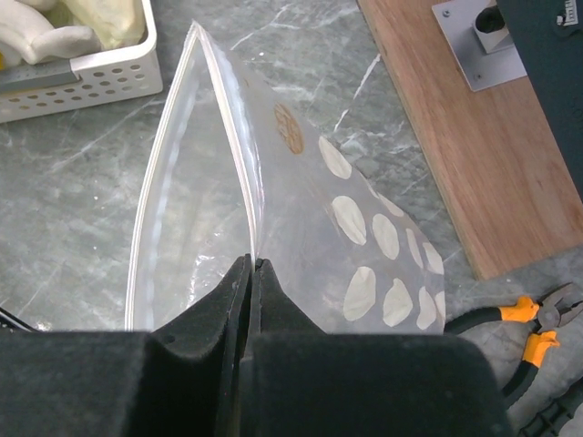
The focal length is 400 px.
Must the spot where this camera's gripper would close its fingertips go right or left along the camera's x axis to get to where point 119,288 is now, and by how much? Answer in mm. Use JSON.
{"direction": "left", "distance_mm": 132}

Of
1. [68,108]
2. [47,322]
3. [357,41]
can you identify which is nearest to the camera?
[47,322]

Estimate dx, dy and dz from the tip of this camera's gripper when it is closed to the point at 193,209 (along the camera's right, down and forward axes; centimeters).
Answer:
(-3.3, -2.2, 4.0)

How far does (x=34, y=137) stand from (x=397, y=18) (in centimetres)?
36.8

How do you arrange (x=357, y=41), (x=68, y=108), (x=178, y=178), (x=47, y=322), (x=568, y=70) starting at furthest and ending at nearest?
(x=357, y=41), (x=68, y=108), (x=47, y=322), (x=178, y=178), (x=568, y=70)

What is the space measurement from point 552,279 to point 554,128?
293 millimetres

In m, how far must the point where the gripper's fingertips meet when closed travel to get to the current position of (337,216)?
0.07

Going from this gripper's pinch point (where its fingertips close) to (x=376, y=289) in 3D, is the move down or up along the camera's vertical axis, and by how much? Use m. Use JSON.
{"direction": "down", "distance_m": 0.023}

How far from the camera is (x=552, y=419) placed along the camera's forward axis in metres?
0.34

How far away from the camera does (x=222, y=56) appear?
165mm

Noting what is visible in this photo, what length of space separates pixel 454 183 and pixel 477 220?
40mm

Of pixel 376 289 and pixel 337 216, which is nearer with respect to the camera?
pixel 337 216

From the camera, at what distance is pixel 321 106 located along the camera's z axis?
38.5cm

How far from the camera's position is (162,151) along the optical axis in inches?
6.65

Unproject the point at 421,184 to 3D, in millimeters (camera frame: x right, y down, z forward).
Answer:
(123, -33, 383)

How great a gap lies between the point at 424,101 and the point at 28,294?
1.301ft

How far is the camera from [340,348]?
3.3cm

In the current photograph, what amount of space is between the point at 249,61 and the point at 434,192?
21.9cm

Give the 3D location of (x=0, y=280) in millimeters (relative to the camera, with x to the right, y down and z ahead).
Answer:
(-245, 53, 316)

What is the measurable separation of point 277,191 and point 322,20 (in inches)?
12.24

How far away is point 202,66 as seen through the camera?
16.8 cm

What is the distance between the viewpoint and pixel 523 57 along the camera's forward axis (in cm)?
14.8

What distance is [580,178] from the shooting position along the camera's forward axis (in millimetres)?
141

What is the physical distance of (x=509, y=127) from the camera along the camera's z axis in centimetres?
39.2

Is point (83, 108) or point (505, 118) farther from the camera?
point (505, 118)

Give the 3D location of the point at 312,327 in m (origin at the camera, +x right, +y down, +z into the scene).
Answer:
(0.004, 0.022, 0.081)

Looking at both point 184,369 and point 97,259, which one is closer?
point 184,369
